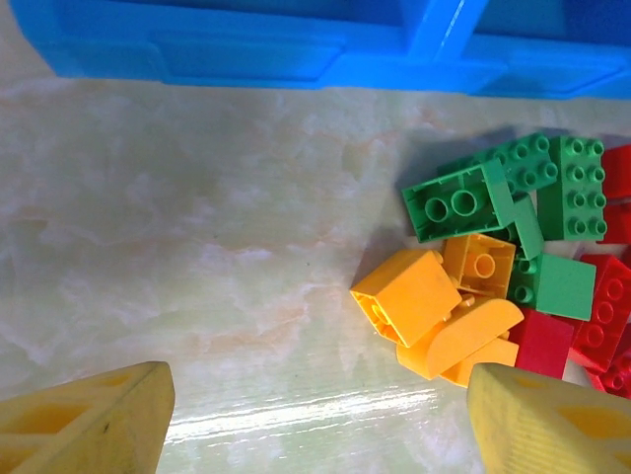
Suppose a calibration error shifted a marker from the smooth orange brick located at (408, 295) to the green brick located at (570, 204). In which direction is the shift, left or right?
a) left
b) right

b) right

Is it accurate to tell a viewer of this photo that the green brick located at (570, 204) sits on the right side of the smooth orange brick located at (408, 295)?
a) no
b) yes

b) yes

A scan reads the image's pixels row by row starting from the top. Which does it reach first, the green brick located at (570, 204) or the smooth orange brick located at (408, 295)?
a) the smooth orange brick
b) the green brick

b) the green brick

